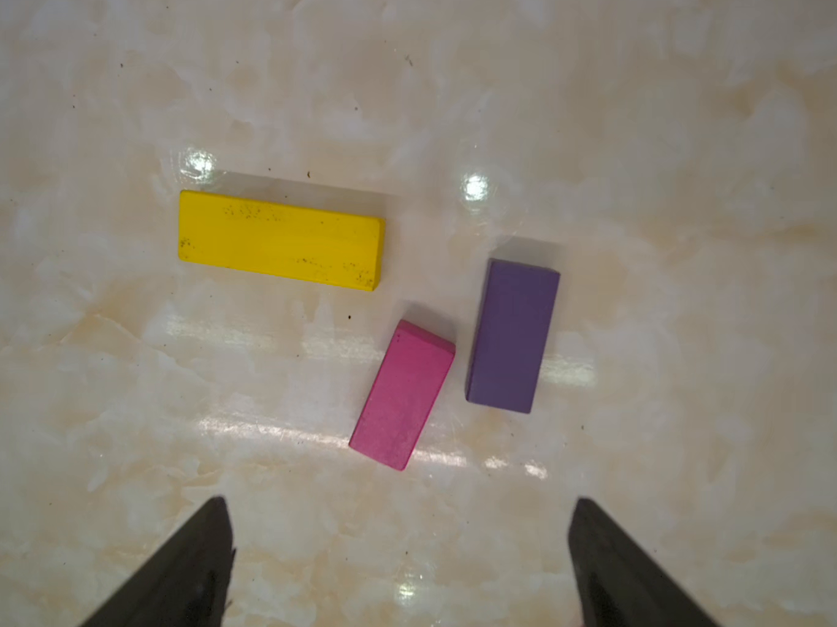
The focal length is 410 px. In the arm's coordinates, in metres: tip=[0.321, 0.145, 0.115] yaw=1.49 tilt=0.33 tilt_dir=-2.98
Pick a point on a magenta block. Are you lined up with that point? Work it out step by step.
Magenta block: pixel (419, 357)
Spot straight below the gripper: (429, 386)
Error right in the image ≈ -0.005 m
Error up in the image ≈ 0.013 m
Image right, in the arm's axes = (cos(yaw), sin(yaw)) = (cos(1.49), sin(1.49)) = (0.081, 0.997)
Image up, in the arm's axes = (-sin(yaw), cos(yaw)) = (-0.997, 0.081)
Move = error right * image right + error up * image up = -0.005 * (0.081, 0.997) + 0.013 * (-0.997, 0.081) = (-0.013, -0.004) m
New position = tip + move = (0.321, 0.145) + (-0.013, -0.004) = (0.308, 0.141) m
Distance to move = sqrt((-0.013)^2 + (-0.004)^2) = 0.014 m
Lined up (within 0.02 m)? 0.014 < 0.02, so yes
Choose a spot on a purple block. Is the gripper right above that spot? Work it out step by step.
Purple block: pixel (521, 287)
Spot straight below the gripper: (429, 386)
Error right in the image ≈ 0.039 m
Error up in the image ≈ 0.043 m
Image right, in the arm's axes = (cos(yaw), sin(yaw)) = (cos(1.49), sin(1.49)) = (0.081, 0.997)
Image up, in the arm's axes = (-sin(yaw), cos(yaw)) = (-0.997, 0.081)
Move = error right * image right + error up * image up = 0.039 * (0.081, 0.997) + 0.043 * (-0.997, 0.081) = (-0.040, 0.042) m
New position = tip + move = (0.321, 0.145) + (-0.040, 0.042) = (0.281, 0.187) m
Distance to move = sqrt((-0.040)^2 + 0.042^2) = 0.058 m
Lined up (within 0.02 m)? 0.058 >= 0.02, so no
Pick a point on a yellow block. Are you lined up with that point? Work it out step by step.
Yellow block: pixel (288, 241)
Spot straight below the gripper: (429, 386)
Error right in the image ≈ -0.064 m
Error up in the image ≈ 0.060 m
Image right, in the arm's axes = (cos(yaw), sin(yaw)) = (cos(1.49), sin(1.49)) = (0.081, 0.997)
Image up, in the arm's axes = (-sin(yaw), cos(yaw)) = (-0.997, 0.081)
Move = error right * image right + error up * image up = -0.064 * (0.081, 0.997) + 0.060 * (-0.997, 0.081) = (-0.065, -0.059) m
New position = tip + move = (0.321, 0.145) + (-0.065, -0.059) = (0.256, 0.086) m
Distance to move = sqrt((-0.065)^2 + (-0.059)^2) = 0.088 m
Lined up (within 0.02 m)? 0.088 >= 0.02, so no
